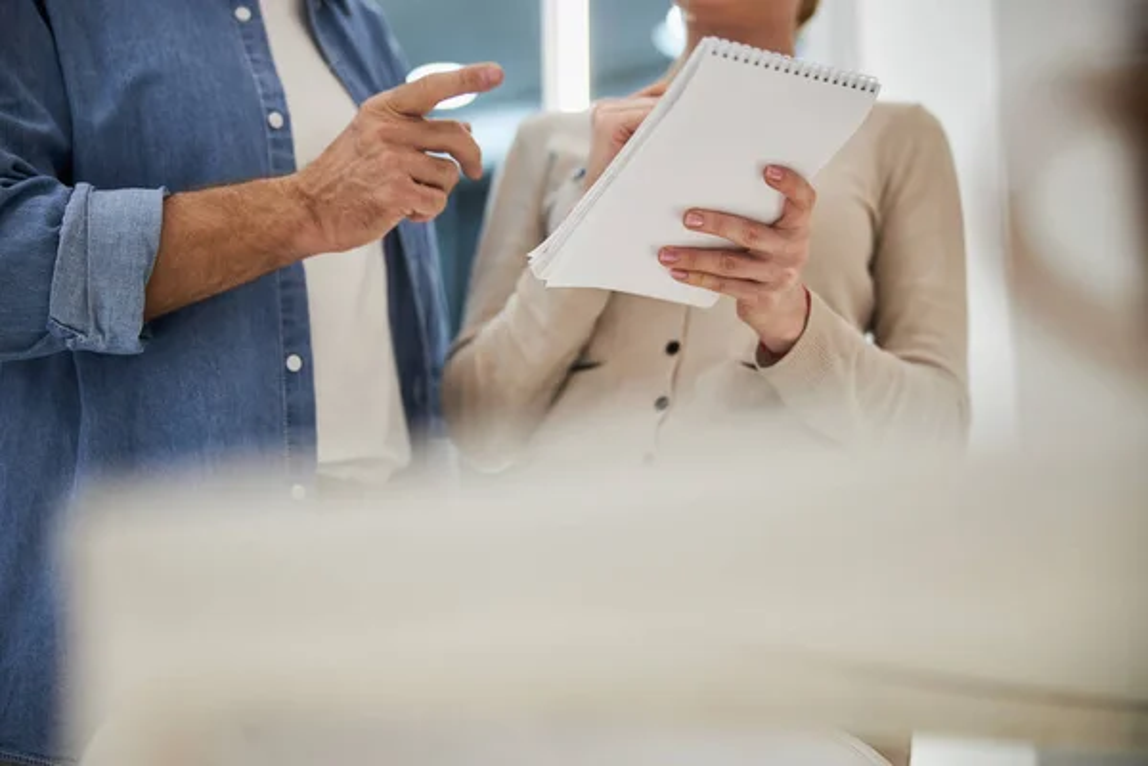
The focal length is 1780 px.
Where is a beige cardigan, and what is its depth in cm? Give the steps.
Location: (712, 353)
Endpoints: (448, 360), (965, 284)
Size in the image = sqrt((965 - 448)^2 + (360 - 284)^2) = 523 px
Real size ≈ 42.9 cm
Distance = focal length * real size / size in the image = 1780 * 42.9 / 523 = 146.0 cm
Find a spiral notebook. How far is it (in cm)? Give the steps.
Location: (703, 165)
Endpoints: (550, 284), (837, 69)
Size in the image = sqrt((837 - 550)^2 + (284 - 69)^2) = 359 px
Real size ≈ 23.1 cm
Distance = focal length * real size / size in the image = 1780 * 23.1 / 359 = 114.5 cm
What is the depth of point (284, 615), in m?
0.75
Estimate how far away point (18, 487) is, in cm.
127.3
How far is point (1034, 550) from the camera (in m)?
0.72
